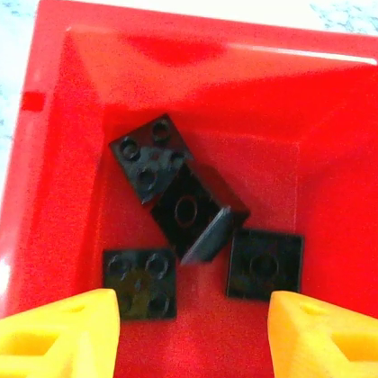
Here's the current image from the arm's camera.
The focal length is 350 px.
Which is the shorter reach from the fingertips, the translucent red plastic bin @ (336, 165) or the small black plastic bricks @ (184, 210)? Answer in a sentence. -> The small black plastic bricks is nearer.
